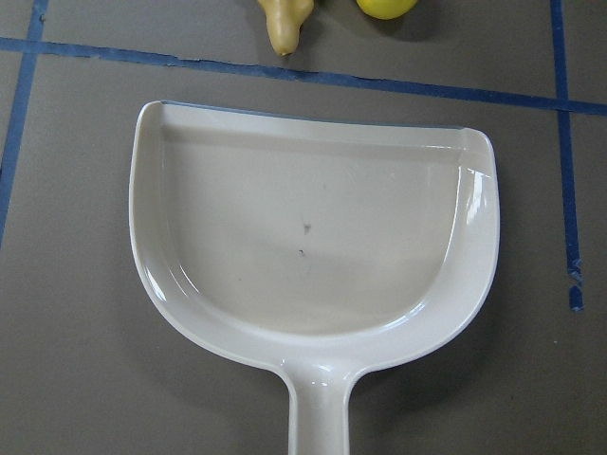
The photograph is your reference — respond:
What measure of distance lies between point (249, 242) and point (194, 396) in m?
0.102

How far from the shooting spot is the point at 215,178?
299 millimetres

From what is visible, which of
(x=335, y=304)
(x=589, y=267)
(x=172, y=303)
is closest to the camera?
(x=172, y=303)

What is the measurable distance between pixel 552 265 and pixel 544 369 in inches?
2.83

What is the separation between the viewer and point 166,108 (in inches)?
11.94

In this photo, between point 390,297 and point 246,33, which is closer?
point 390,297

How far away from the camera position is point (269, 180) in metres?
0.302

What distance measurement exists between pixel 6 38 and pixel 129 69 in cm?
8.7

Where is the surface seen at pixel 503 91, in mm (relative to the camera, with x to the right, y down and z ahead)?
(152, -106, 335)

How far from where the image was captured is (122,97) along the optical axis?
1.000 feet

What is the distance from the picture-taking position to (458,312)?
277 mm

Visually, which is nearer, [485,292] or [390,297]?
[485,292]

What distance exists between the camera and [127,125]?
11.86 inches

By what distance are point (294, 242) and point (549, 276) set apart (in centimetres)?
18.3

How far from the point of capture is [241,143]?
1.000 feet

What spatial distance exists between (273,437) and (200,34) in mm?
280

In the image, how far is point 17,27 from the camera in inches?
12.09

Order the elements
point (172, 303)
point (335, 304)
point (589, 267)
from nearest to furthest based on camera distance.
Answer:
point (172, 303), point (335, 304), point (589, 267)

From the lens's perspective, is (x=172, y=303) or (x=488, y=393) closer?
(x=172, y=303)

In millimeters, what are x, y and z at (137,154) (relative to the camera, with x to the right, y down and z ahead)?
(-110, -50, 292)

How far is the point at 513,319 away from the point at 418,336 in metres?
0.079

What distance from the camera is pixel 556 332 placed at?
305mm

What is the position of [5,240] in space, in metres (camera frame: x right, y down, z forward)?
(-0.190, 0.006, 0.279)
